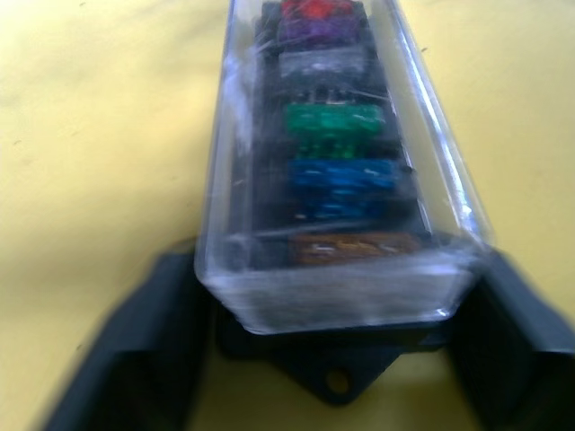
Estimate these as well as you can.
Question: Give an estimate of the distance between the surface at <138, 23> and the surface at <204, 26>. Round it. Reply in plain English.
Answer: Close to 3 cm.

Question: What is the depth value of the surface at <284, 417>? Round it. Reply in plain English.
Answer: Depth: 8 cm.

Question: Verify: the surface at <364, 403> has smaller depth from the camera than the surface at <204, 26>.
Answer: Yes.

